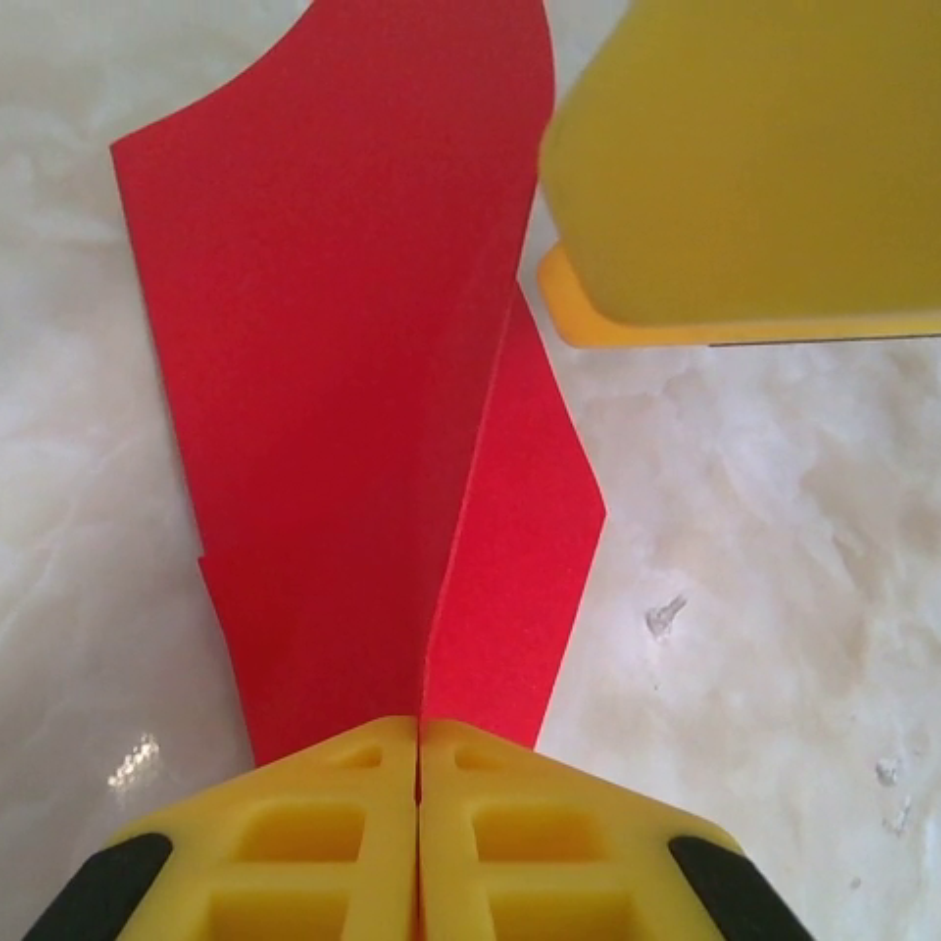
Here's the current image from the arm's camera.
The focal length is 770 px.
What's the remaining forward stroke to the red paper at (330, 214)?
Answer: Looks like 9.6 cm.
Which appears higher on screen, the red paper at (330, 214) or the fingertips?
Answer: In the photo, the red paper at (330, 214) appears higher than the fingertips.
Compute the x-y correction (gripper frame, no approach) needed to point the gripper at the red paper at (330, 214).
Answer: In the gripper frame, pointing the fingers straight at the red paper at (330, 214) calls for a shift of 1.9 cm to the left and 5.1 cm up.
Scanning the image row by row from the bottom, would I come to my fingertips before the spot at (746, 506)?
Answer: Yes.
